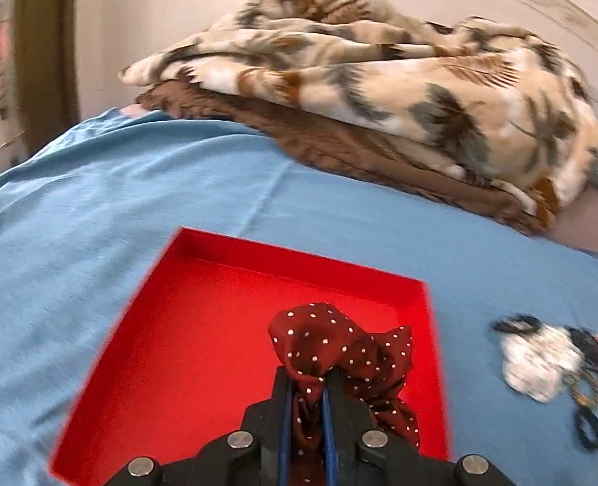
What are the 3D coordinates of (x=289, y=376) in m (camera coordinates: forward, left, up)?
(0.095, 0.003, -0.041)

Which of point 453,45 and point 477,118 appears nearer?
point 477,118

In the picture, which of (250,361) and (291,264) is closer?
(250,361)

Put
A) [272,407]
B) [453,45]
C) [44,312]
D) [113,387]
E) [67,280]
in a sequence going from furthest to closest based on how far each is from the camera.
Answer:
[453,45] → [67,280] → [44,312] → [113,387] → [272,407]

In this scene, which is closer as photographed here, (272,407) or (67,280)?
(272,407)

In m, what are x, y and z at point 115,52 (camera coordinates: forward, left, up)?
(0.817, 0.601, 0.661)

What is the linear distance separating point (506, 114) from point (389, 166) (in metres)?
0.225

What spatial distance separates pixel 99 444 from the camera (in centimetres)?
15.1

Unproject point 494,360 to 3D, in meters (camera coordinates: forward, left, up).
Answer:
(0.267, -0.197, -0.111)

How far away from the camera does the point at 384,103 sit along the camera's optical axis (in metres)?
0.449

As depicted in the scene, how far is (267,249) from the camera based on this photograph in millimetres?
291

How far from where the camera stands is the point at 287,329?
0.103 metres

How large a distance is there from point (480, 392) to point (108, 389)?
0.305 m

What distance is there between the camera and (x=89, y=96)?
859mm

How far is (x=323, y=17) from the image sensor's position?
62.0cm

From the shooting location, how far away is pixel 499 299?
1.116ft

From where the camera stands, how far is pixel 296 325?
0.103m

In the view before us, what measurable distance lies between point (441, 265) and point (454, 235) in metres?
0.092

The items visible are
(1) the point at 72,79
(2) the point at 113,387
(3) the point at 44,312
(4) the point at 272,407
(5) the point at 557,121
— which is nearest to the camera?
(4) the point at 272,407

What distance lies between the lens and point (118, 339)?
0.641 ft

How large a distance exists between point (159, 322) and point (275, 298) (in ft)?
0.338

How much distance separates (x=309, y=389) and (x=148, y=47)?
1.082 metres

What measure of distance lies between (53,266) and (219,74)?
41.5 cm
